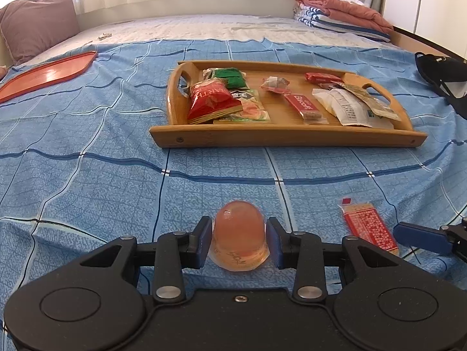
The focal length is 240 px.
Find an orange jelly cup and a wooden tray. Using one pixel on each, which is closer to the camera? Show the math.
Orange jelly cup: at (239, 234), depth ≈ 13.6 cm
Wooden tray: at (287, 137), depth ≈ 26.0 cm
Depths: 13.6 < 26.0
Closer to the camera: orange jelly cup
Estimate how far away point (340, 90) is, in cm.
33.1
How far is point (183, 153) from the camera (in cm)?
24.7
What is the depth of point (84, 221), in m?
0.163
